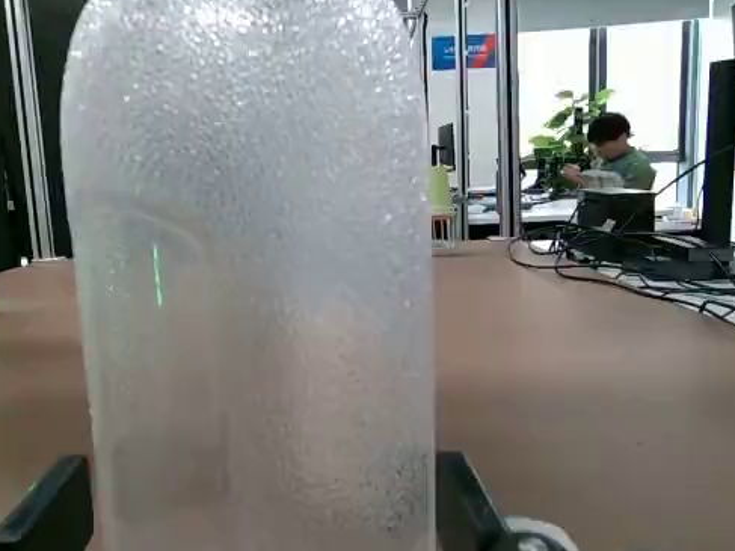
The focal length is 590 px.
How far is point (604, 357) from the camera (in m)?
0.54
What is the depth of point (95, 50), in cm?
11.8
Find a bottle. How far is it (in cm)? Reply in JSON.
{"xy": [243, 127], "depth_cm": 11.3}
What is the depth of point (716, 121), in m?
0.91
